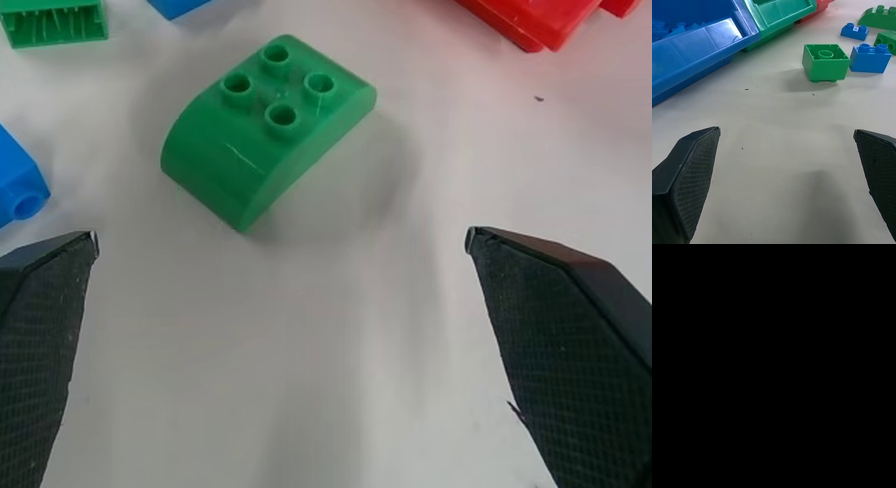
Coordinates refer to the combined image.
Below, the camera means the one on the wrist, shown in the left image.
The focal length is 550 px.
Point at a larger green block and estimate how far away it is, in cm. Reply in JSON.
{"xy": [264, 123], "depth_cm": 14.8}
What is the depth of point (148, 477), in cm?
11.7
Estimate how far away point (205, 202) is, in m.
0.155
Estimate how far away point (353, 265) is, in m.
0.149
